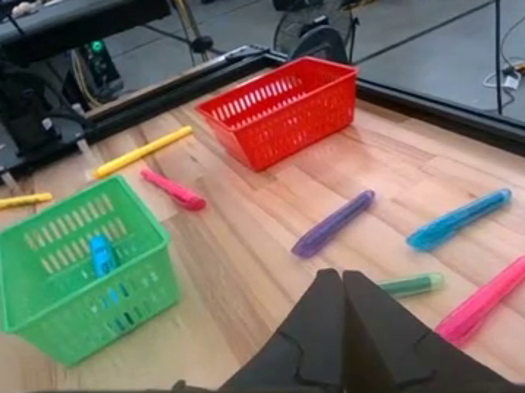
shift to point the jaws at the pink marker at (456, 327) (cm; positive means right and up): 7.8, -9.5
end effector to the pink marker at (456, 327) axial (cm): 12.5
forward end effector travel left to the purple marker at (317, 238) (cm): 23.3
